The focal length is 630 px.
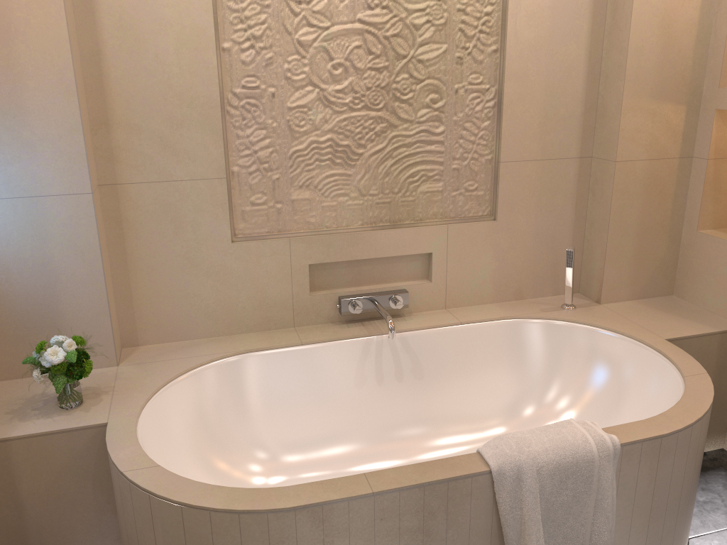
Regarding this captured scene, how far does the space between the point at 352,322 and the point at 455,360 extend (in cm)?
43

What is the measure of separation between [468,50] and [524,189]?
601 millimetres

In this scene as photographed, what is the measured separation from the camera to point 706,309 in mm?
2585

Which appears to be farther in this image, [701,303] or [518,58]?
[701,303]

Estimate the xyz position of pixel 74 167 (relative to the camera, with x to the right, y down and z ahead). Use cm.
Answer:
(-89, -33, 194)

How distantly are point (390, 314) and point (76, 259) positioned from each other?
3.90 feet

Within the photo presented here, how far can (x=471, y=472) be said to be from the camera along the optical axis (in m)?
1.56

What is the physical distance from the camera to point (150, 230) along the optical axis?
7.24 feet

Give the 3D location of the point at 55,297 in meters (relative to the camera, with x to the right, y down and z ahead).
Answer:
(-1.00, 0.08, 2.04)

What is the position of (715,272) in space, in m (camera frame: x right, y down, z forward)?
(1.41, 0.00, 2.52)

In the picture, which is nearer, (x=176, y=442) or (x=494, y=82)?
(x=176, y=442)

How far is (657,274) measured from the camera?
270 centimetres

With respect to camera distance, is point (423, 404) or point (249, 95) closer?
point (249, 95)

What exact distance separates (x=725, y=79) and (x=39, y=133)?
2.44 m

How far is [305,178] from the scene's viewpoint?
2333mm

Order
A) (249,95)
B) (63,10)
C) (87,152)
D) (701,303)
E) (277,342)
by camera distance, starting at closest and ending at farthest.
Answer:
(63,10), (87,152), (249,95), (277,342), (701,303)

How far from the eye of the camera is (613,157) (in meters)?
2.49

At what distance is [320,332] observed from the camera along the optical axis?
242 centimetres

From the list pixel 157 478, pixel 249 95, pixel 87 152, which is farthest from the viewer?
pixel 249 95

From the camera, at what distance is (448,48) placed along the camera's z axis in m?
2.34

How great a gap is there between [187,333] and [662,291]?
2.00 m

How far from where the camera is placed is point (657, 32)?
2363 millimetres

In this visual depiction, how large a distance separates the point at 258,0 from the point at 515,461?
166 centimetres
